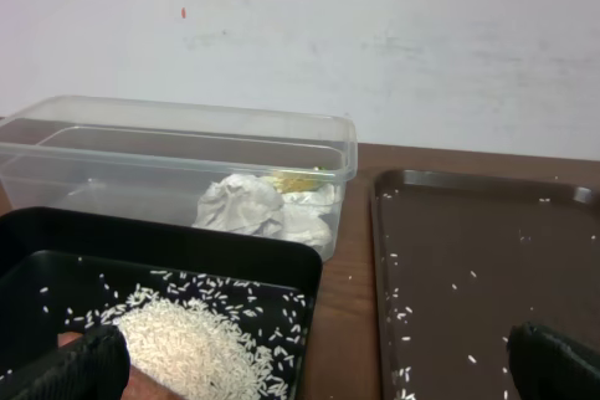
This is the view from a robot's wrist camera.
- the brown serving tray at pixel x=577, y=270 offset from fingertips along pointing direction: 24.4 cm.
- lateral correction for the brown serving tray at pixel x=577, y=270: Right.
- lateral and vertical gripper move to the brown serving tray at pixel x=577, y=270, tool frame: Right by 24.9 cm, down by 15.4 cm.
